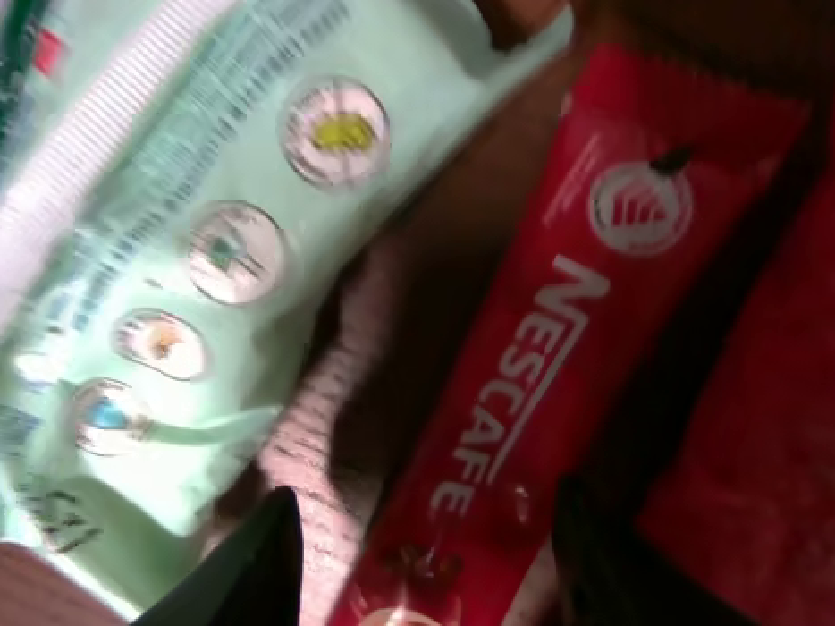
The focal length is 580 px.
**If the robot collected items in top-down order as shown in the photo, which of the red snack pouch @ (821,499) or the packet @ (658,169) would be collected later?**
the red snack pouch

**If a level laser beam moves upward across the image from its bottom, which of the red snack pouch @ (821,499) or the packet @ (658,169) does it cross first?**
the red snack pouch

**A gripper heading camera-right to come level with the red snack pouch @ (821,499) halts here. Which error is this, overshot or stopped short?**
stopped short

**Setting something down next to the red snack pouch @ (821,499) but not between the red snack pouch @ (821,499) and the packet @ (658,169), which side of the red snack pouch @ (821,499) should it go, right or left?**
right

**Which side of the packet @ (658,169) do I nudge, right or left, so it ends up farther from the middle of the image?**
left

